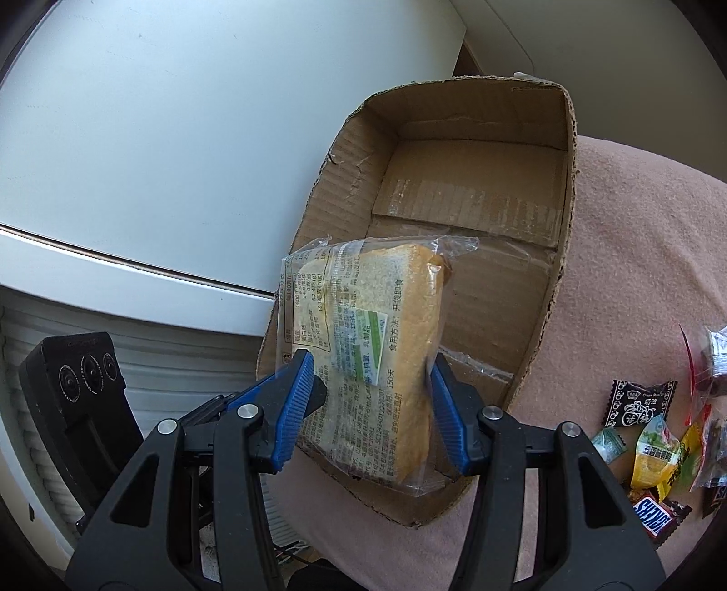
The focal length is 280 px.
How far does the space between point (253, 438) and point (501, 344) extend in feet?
0.47

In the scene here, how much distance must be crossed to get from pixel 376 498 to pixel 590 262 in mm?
186

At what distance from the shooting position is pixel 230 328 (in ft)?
0.75

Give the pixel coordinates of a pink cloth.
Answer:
(636, 254)

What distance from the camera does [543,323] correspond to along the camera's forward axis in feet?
0.30

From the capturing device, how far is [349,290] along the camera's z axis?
111mm

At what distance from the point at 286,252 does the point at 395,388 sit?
0.20 metres

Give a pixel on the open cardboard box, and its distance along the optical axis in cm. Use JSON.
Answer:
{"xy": [458, 280], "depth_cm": 17.8}

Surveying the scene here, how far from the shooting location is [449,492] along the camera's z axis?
102 millimetres

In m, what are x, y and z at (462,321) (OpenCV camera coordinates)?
(0.062, 0.022, 0.172)

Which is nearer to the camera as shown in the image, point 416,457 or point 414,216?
point 416,457

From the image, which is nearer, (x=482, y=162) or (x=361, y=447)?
(x=361, y=447)

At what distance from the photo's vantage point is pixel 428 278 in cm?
10.1

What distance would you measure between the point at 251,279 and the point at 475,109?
9.11 inches

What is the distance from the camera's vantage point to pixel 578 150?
13.4 cm

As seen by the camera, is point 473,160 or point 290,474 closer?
point 473,160

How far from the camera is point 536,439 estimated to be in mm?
63

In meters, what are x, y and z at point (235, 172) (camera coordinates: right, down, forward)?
(-0.109, -0.096, 0.202)

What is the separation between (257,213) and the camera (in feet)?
0.75
